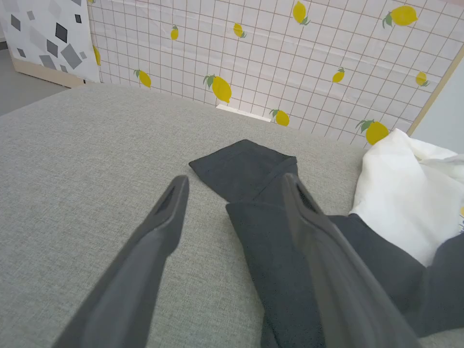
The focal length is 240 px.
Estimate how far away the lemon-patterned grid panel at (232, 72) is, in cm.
84.1
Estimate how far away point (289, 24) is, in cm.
70.8
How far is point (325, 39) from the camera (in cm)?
70.1
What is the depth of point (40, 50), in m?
1.018
